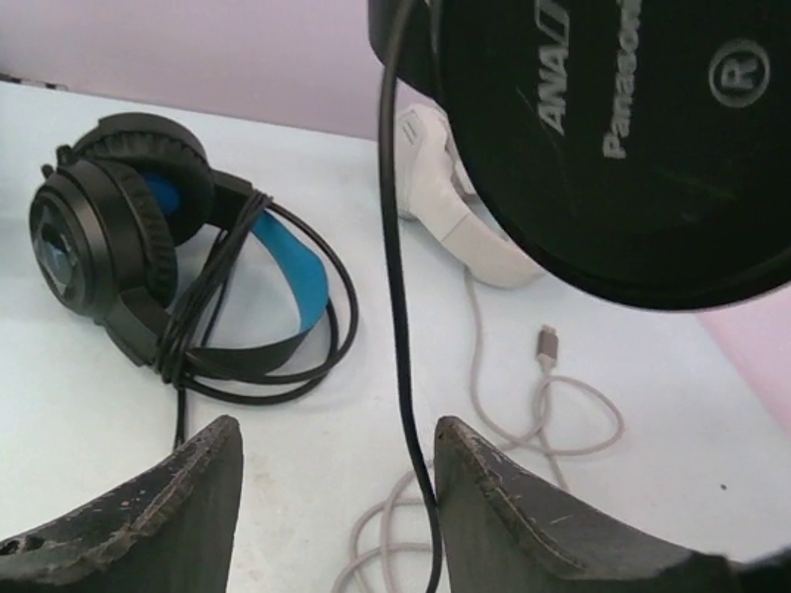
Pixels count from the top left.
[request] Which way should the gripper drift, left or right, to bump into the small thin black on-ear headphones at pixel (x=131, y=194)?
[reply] Left.
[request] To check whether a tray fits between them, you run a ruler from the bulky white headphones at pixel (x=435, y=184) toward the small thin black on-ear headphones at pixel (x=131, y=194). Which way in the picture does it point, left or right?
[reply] Left.
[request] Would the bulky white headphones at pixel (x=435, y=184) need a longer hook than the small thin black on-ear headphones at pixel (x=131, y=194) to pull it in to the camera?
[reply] Yes.
